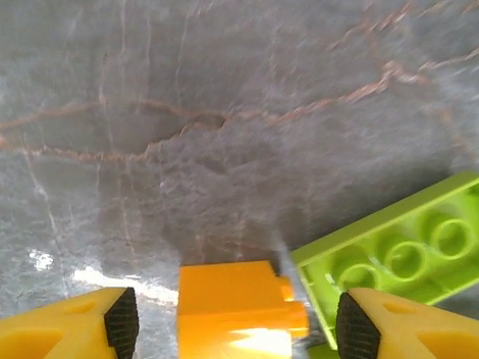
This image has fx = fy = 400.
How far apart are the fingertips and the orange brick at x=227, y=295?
14 millimetres
